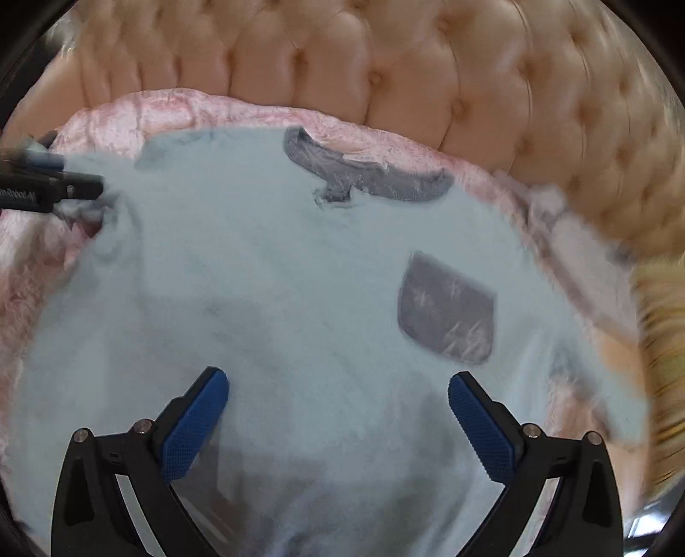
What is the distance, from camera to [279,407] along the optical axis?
111mm

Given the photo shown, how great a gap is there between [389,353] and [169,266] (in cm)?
13.7

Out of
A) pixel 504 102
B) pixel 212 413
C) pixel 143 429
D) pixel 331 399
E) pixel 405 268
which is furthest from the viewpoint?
pixel 504 102

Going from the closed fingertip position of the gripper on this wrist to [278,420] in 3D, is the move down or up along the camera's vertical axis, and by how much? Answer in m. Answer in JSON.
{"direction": "down", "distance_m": 0.020}

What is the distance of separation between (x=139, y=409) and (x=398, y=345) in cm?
14.1

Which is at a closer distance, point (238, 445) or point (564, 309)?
point (238, 445)

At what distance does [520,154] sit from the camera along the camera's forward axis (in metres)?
0.333

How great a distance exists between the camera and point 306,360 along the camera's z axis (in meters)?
0.124

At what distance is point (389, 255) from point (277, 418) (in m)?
0.116

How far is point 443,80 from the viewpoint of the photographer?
28.1cm

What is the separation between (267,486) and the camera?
91 mm

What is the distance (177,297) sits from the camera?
0.419 feet

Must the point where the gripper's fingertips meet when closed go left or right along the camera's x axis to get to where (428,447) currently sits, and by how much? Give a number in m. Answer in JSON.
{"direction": "right", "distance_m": 0.043}

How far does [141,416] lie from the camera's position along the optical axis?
93 mm

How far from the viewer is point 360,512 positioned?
89mm

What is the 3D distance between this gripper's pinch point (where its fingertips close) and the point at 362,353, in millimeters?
12

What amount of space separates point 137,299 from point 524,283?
0.278m

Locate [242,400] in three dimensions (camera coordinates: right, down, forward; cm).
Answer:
(-4.4, 4.9, 10.9)

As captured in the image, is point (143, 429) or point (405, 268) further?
point (405, 268)

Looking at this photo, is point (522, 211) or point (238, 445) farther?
point (522, 211)

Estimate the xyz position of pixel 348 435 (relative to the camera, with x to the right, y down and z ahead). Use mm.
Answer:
(4, 64, 109)

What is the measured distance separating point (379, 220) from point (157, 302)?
0.506 feet

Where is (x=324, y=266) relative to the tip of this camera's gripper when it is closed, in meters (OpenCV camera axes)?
(-0.010, -0.053, 0.024)

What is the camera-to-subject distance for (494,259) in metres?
0.187

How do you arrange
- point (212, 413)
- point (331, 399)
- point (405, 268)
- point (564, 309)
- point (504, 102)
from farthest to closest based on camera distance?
1. point (504, 102)
2. point (564, 309)
3. point (405, 268)
4. point (331, 399)
5. point (212, 413)

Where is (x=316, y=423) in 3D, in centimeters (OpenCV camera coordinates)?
(-1.1, 5.8, 11.0)

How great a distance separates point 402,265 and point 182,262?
137 mm
